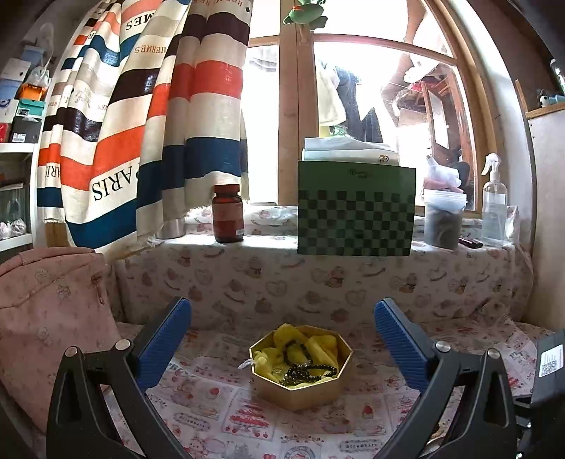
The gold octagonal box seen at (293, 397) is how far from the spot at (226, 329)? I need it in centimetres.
They're about 20 cm apart.
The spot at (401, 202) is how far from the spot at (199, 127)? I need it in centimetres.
They're about 32 cm apart.
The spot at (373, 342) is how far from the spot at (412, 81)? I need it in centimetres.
They're about 133 cm apart.
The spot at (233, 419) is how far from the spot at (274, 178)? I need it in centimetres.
They're about 46 cm apart.
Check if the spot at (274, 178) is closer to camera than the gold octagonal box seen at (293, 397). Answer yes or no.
no
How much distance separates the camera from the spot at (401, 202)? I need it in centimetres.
About 27 cm from the camera.
